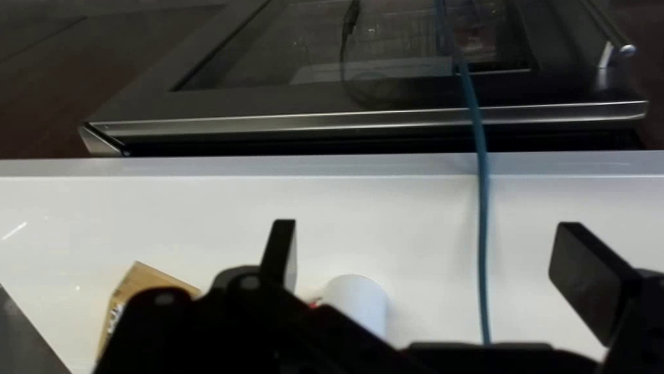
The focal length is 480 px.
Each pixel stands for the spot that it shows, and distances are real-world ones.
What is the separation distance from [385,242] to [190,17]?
896 mm

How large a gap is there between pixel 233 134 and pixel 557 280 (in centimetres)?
42.8

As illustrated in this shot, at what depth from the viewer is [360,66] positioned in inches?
25.18

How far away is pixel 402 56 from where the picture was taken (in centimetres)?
64.8

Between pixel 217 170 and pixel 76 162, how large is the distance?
7.56 inches

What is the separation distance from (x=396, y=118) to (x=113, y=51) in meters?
0.74

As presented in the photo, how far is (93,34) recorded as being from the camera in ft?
3.71

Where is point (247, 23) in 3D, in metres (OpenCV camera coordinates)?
(-0.147, -0.286, 0.834)

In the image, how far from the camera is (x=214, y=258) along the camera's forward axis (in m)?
0.58

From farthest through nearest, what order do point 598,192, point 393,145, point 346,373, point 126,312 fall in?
1. point 393,145
2. point 598,192
3. point 126,312
4. point 346,373

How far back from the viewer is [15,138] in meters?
0.67

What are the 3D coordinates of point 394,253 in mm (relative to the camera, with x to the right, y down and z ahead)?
(68, 73, 520)

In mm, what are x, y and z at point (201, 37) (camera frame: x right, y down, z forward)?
(-213, -245, 782)

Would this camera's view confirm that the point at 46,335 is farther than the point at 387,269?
Yes

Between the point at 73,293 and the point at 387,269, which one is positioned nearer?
the point at 387,269

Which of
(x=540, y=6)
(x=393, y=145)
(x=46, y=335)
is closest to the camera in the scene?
(x=393, y=145)

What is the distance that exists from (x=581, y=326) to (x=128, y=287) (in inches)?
20.72

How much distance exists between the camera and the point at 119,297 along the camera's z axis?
1.848 feet

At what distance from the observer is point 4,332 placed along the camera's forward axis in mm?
1013

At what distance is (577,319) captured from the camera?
52.3 centimetres

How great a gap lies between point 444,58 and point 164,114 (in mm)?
351

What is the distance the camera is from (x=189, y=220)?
21.62 inches

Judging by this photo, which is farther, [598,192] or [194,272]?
[194,272]
